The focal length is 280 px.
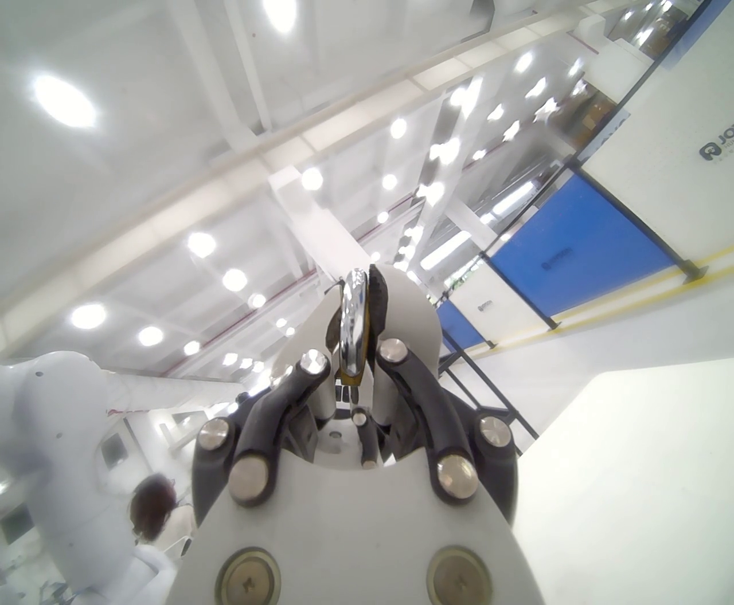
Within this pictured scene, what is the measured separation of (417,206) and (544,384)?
420.0 cm

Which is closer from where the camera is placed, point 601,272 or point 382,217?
point 601,272

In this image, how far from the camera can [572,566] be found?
277 millimetres

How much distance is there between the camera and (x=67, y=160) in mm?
2135

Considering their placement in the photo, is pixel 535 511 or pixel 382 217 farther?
pixel 382 217

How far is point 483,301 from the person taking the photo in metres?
3.510

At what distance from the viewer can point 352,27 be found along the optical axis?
8.661ft

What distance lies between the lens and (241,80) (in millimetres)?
2517

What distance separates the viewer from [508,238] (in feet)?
9.013

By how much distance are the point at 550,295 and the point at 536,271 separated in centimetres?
31.5

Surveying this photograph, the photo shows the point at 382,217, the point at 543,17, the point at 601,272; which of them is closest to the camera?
the point at 601,272

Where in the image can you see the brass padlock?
(352,332)

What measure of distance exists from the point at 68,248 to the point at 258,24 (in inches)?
111.89

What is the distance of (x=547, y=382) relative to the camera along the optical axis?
2.157m

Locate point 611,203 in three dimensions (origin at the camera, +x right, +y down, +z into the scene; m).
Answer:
(1.760, -0.615, 1.851)

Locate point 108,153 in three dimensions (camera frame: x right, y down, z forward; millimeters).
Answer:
(-2272, -1220, 2302)

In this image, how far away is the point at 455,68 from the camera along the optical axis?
3156 mm

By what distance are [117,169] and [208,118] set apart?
0.973 meters
